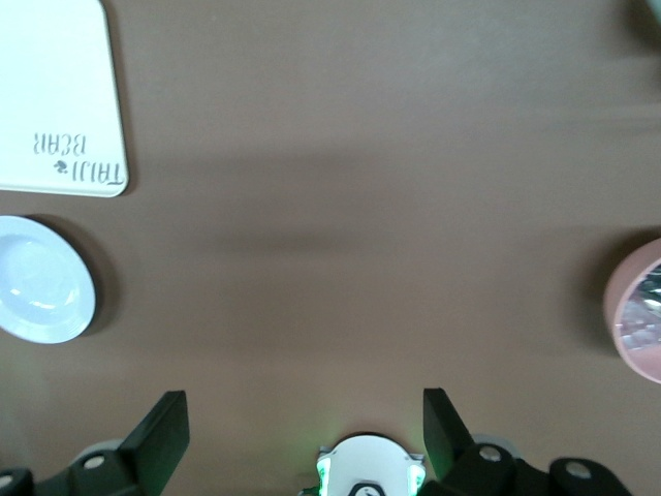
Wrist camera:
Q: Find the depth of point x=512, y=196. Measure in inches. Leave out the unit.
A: 20.2
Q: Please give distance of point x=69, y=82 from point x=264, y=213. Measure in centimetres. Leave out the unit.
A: 31.2
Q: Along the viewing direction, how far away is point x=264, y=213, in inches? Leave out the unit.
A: 22.2
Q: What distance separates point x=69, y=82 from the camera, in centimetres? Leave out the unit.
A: 53.1
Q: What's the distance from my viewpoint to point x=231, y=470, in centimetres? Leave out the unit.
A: 75.4
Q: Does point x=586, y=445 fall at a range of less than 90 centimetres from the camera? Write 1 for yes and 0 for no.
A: 1
